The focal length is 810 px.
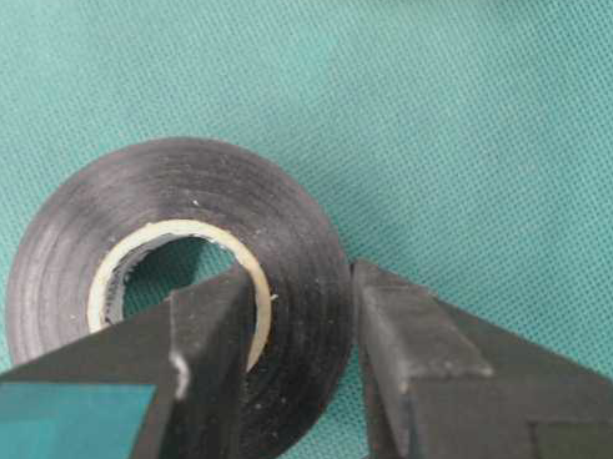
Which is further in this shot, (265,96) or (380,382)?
(265,96)

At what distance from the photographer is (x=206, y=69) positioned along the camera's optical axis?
18.5cm

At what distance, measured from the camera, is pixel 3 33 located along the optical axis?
0.609 ft

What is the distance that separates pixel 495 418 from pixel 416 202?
105 millimetres

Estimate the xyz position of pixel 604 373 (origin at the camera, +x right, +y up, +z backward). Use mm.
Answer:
(66, -32, -178)

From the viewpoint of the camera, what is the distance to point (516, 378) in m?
0.090

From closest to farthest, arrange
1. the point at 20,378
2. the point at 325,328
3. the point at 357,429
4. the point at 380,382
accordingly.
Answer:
the point at 20,378 < the point at 380,382 < the point at 325,328 < the point at 357,429

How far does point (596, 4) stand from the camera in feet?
0.618

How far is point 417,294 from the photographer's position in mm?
127

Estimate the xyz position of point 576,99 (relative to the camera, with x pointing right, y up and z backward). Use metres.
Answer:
(0.062, 0.030, -0.186)

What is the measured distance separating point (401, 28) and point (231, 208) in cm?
6.5

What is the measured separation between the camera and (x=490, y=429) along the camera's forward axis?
0.079 metres

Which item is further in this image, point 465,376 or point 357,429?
point 357,429

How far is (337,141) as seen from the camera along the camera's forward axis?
18.4 centimetres

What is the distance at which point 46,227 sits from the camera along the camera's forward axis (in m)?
0.154

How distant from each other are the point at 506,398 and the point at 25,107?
138mm

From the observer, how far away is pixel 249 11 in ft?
0.614

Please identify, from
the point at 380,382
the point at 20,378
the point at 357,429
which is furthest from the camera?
the point at 357,429

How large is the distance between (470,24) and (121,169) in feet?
0.286

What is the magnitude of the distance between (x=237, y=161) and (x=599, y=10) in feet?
0.312

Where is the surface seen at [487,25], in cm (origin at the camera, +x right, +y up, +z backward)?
(4.2, 4.7, -18.8)

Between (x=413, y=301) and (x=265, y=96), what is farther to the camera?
(x=265, y=96)

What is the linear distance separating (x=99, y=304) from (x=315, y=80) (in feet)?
0.235
